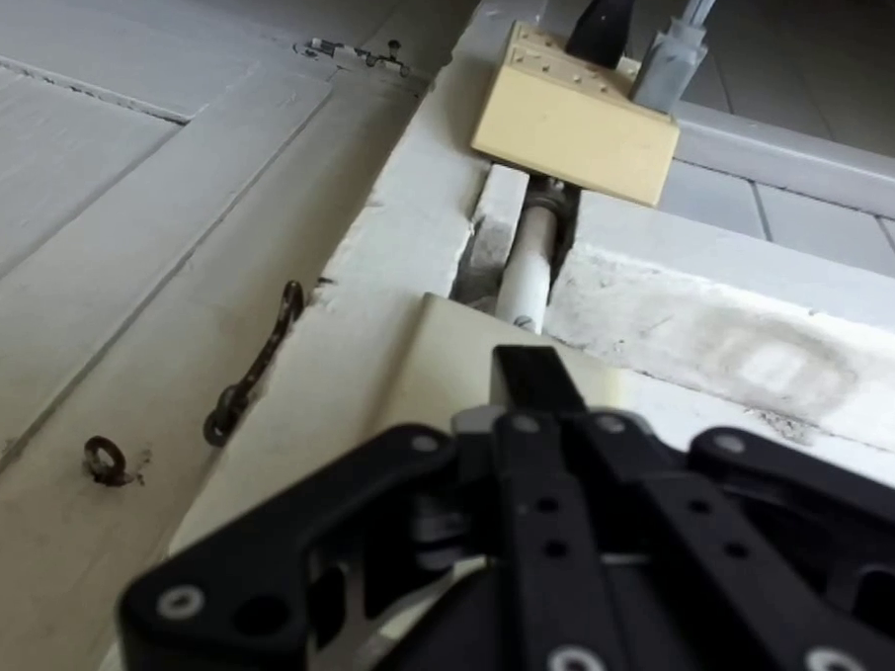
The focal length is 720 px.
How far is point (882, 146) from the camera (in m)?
0.591
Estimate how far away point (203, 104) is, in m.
0.442
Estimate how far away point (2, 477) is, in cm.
22.8
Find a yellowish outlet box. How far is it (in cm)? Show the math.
Location: (566, 128)
Opposite edges: (492, 85), (674, 148)
Apparent size = sqrt((674 - 492)^2 + (148 - 85)^2) = 193 px
True size: about 8.5 cm
Depth = focal length * true size / apparent size = 720 * 8.5 / 193 = 31.7 cm
